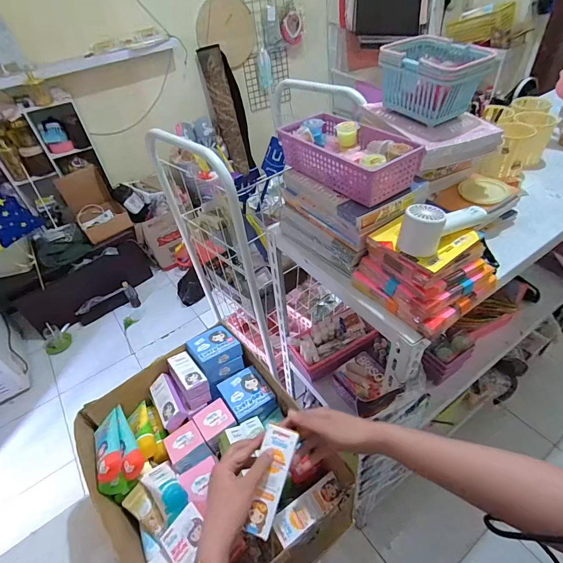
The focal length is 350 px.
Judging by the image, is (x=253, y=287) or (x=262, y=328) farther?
(x=262, y=328)

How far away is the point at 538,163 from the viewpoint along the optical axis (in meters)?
0.822

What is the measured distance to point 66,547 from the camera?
2.281ft

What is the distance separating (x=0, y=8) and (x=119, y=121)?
0.673 meters

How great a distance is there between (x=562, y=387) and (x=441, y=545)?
96.6 cm

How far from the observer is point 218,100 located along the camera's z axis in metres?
2.337

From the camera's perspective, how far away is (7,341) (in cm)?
183.6

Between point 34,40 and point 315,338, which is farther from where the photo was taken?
point 34,40

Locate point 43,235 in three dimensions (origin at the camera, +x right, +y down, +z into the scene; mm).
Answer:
(-1405, -271, 2089)

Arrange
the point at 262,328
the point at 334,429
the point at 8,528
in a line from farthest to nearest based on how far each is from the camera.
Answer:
the point at 8,528, the point at 262,328, the point at 334,429

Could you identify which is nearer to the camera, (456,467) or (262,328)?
(456,467)

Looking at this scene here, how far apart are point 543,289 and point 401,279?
1.042 meters

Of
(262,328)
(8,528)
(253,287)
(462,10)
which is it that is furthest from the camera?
(462,10)

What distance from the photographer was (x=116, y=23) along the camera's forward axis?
206.9 centimetres

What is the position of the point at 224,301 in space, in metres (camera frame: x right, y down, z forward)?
(-0.206, 0.074, 1.285)

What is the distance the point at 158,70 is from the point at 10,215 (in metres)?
1.169

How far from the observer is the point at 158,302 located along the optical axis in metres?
2.177

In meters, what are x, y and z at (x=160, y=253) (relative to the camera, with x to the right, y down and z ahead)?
(-0.780, -0.181, 2.278)

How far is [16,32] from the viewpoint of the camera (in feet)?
5.947

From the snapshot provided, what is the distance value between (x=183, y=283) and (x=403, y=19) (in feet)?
6.058

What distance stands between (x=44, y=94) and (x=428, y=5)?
78.08 inches

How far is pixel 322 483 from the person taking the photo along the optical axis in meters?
0.569

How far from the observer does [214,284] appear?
1266 millimetres
